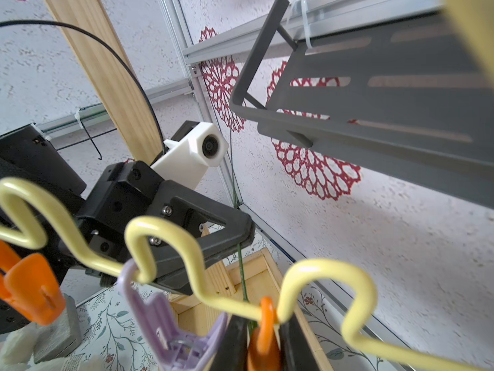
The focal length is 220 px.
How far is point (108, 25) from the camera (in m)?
0.234
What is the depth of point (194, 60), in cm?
51.2
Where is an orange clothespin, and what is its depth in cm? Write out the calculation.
Position in the image: (262, 365)
Edges: (248, 348), (278, 348)
Size in the image = 278 - 248 = 30 px
Actual size ≈ 1.0 cm
Distance = focal length × actual size / size in the image = 220 × 1.0 / 30 = 7.3 cm
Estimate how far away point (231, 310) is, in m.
0.091
